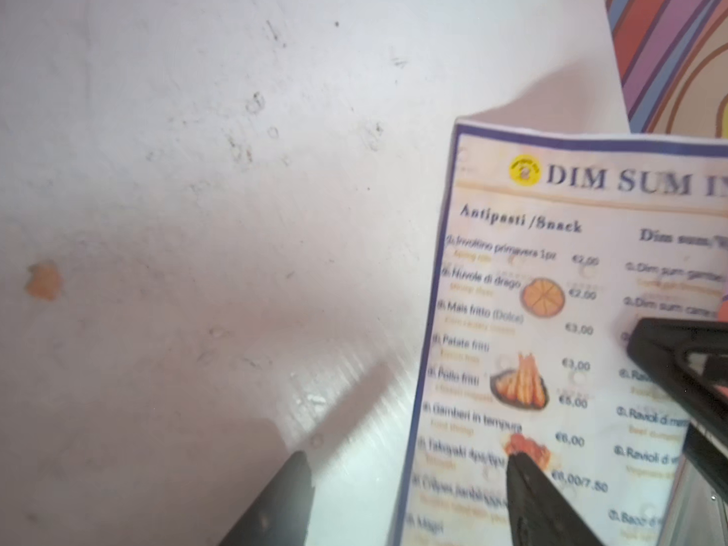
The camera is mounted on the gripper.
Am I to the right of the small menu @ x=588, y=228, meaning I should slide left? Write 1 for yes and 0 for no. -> 0
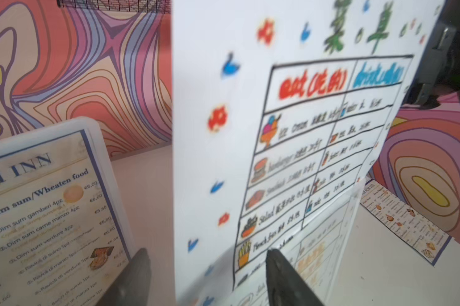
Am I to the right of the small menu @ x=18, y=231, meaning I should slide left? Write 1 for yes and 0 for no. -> 1
